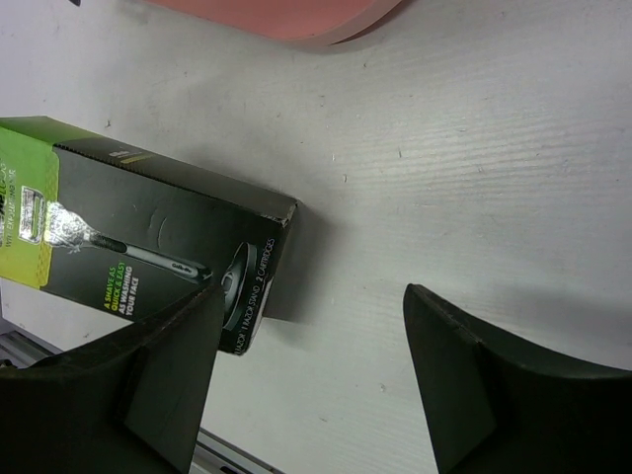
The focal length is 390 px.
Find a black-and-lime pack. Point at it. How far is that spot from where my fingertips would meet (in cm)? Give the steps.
Where the fingertips would meet: at (306, 284), depth ≈ 14.9 cm
Black-and-lime pack: at (117, 227), depth ≈ 22.5 cm
Ahead = object depth − fingertip depth = 22.5 − 14.9 = 7.6 cm
Right of the fingertips ≈ -11.2 cm
Down from the fingertips ≈ -2.3 cm
Distance = √(ahead² + right² + down²) = √(7.6² + (-11.2)² + (-2.3)²) = 13.7 cm
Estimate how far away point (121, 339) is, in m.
0.089
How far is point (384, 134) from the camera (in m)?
0.225
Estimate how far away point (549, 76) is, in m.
0.175
